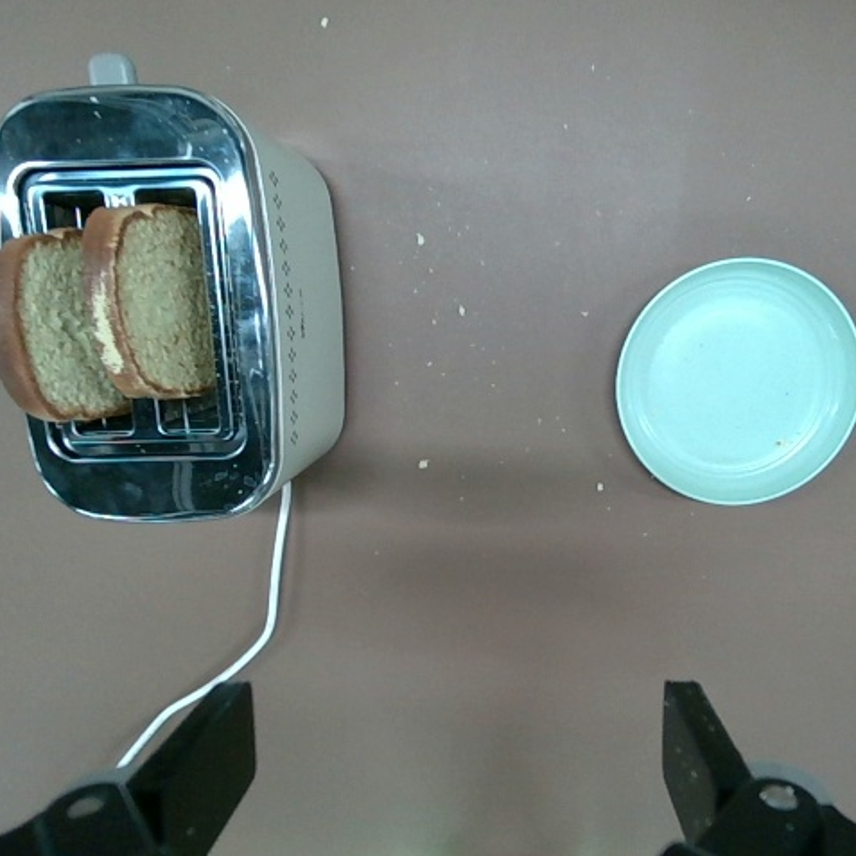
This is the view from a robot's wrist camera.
As seen in the photo, from the gripper the toaster is off to the left.
The gripper lines up with the bread slice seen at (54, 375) by moving to the left.
Toward the toaster, the bread slice must move in the image in this vertical direction: up.
